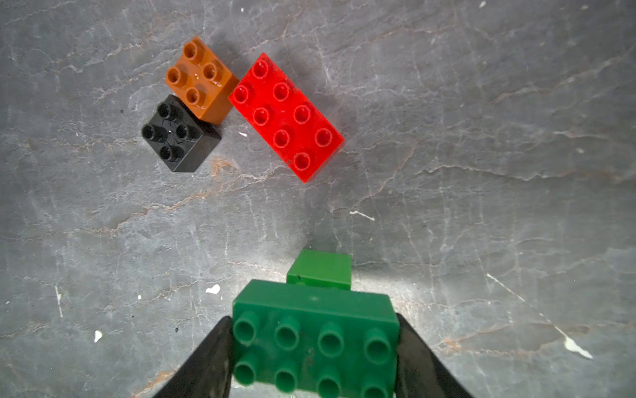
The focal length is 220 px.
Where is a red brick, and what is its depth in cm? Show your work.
Position in the image: (285, 117)
Opposite edges: (244, 75), (325, 161)
Span in pixels = sqrt((325 - 244)^2 + (161 - 75)^2) = 118 px
True span: about 6.4 cm
Depth = focal length * true span / span in pixels = 220 * 6.4 / 118 = 11.9 cm
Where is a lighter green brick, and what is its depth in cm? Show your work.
Position in the image: (320, 270)
Opposite edges: (292, 265), (351, 272)
Span in pixels = sqrt((351 - 292)^2 + (272 - 265)^2) = 59 px
True span: about 3.3 cm
Depth = focal length * true span / span in pixels = 220 * 3.3 / 59 = 12.3 cm
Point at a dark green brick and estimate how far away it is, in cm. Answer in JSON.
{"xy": [312, 303], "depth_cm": 8.7}
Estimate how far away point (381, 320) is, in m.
0.081
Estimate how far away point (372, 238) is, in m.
0.138
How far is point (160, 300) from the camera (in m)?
0.169
